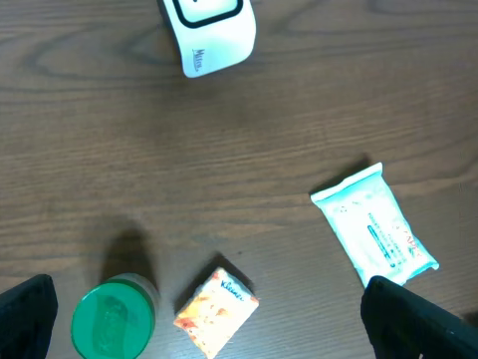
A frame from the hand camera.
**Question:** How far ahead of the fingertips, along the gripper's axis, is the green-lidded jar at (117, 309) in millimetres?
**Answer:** About 116mm.

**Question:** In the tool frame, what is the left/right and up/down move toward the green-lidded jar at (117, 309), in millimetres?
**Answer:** Move the gripper 72mm left and 135mm down.

